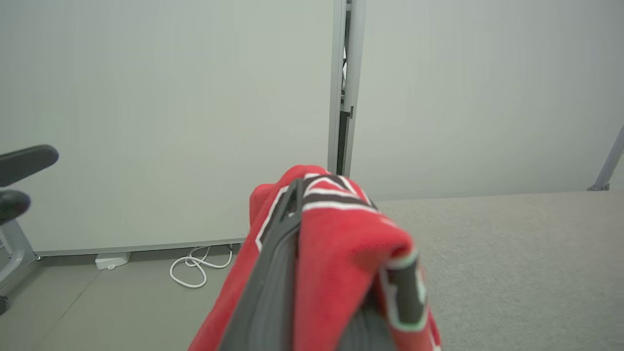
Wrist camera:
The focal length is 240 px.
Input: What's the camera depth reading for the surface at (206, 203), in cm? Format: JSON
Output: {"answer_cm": 73.1}
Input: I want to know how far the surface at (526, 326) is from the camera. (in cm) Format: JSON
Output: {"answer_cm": 22.4}
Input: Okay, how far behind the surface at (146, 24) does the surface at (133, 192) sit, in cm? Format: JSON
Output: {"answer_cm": 15.7}
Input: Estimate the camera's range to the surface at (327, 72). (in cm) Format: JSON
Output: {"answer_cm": 62.8}
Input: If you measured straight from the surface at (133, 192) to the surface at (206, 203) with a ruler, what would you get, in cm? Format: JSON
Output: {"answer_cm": 20.4}
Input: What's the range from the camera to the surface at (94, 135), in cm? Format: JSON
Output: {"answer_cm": 60.7}
